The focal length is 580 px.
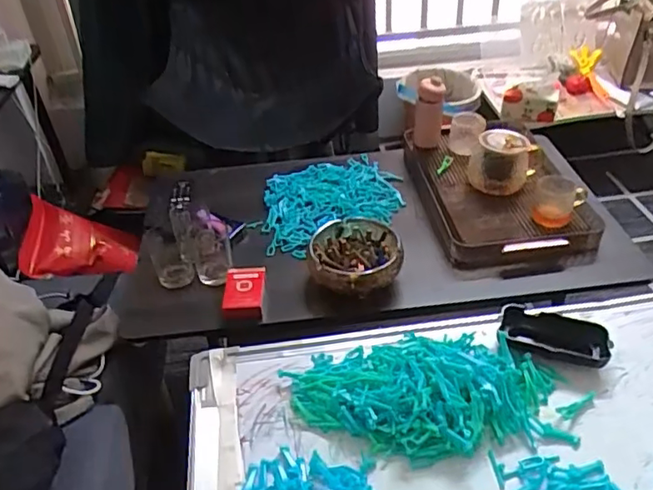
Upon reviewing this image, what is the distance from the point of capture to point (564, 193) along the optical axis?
87.7cm

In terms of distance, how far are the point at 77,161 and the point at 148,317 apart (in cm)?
145.9

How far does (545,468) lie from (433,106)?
0.698 meters

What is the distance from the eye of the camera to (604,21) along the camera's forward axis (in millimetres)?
1683

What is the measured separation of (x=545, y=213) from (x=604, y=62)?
1.075 m

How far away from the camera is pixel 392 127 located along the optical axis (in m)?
1.894

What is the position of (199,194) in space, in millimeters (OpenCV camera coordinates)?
(-286, -113, 1302)

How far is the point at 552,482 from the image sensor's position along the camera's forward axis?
490mm

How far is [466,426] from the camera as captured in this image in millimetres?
518

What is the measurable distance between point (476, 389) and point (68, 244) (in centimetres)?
118.5

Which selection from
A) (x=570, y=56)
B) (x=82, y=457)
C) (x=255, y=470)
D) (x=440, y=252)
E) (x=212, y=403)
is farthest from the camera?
(x=570, y=56)

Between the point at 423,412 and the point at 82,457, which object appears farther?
the point at 82,457

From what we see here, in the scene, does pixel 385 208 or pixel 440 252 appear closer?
pixel 440 252

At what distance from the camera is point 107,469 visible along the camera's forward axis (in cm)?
76.7

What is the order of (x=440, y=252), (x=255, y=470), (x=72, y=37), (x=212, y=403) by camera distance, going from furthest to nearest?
(x=72, y=37)
(x=440, y=252)
(x=212, y=403)
(x=255, y=470)

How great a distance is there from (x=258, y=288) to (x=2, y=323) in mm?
362

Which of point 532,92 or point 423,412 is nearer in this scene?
point 423,412

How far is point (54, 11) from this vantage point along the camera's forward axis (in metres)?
1.946

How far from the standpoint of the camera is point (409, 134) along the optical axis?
1158mm

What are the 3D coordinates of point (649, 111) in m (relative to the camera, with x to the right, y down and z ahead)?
(0.880, -0.365, 1.579)

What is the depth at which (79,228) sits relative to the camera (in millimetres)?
1492

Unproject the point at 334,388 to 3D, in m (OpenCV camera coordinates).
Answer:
(0.008, 0.137, 0.553)

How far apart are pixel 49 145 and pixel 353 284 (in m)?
1.406
